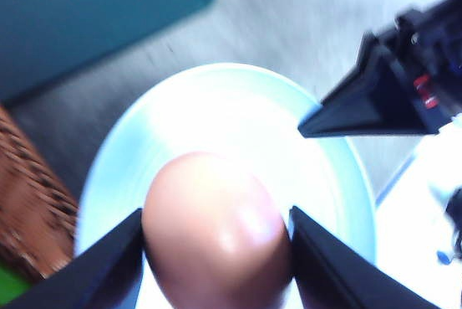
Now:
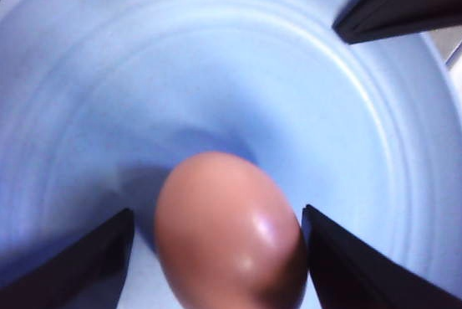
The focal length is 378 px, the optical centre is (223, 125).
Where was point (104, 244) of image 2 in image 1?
on the gripper
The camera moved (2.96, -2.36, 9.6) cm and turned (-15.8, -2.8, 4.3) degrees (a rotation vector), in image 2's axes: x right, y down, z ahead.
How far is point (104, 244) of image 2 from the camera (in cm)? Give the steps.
Match in image 1: it moves with the camera, so can't triangulate
Estimated depth ≈ 9.8 cm
